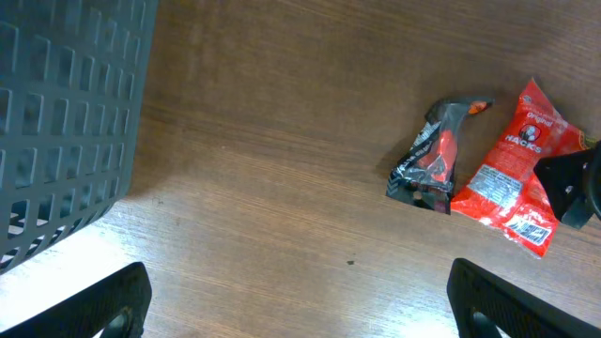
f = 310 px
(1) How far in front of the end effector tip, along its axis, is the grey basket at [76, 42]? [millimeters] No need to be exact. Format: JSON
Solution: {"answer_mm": 173}
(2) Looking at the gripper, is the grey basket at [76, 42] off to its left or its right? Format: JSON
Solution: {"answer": "left"}
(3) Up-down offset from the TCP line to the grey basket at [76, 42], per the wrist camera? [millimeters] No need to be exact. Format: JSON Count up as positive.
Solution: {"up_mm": 58}
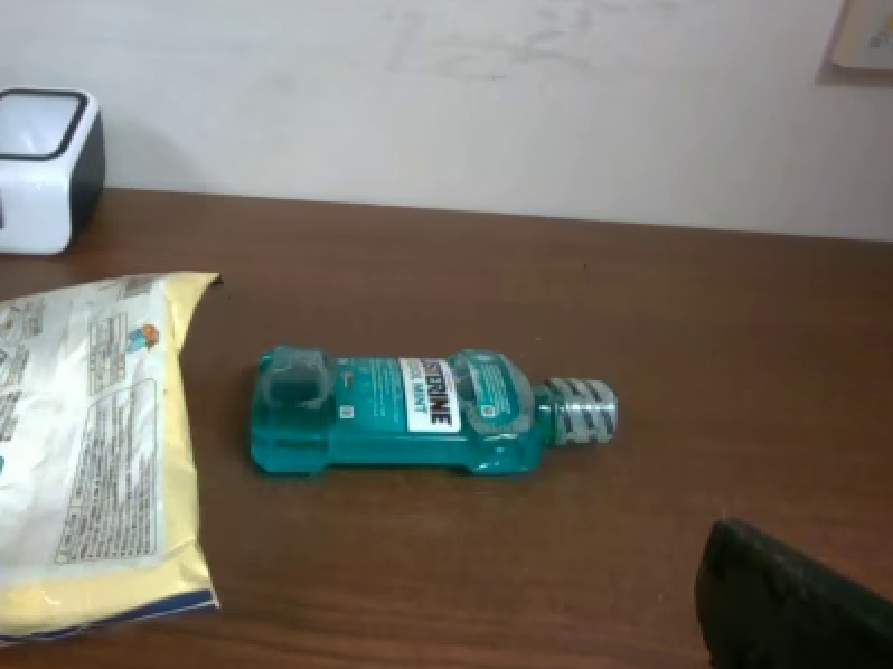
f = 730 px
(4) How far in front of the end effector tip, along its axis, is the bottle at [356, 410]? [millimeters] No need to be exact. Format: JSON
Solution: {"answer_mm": 207}
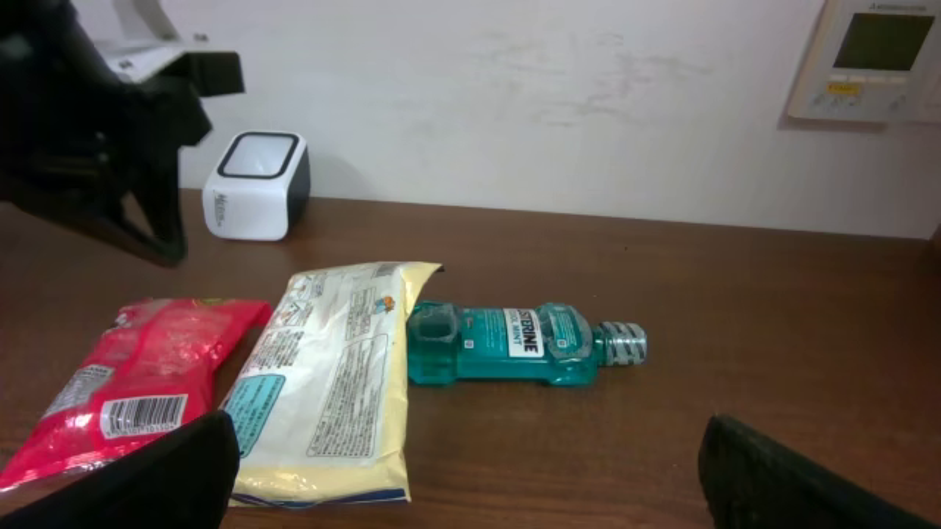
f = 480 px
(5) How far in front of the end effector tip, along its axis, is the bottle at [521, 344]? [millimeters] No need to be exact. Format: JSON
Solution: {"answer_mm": 208}
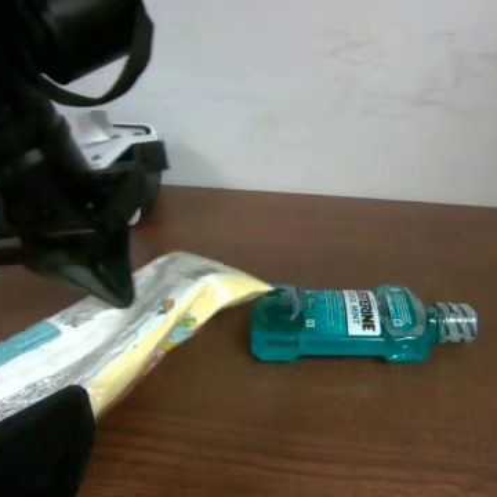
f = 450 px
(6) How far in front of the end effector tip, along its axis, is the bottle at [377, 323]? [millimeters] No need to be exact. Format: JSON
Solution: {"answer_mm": 208}
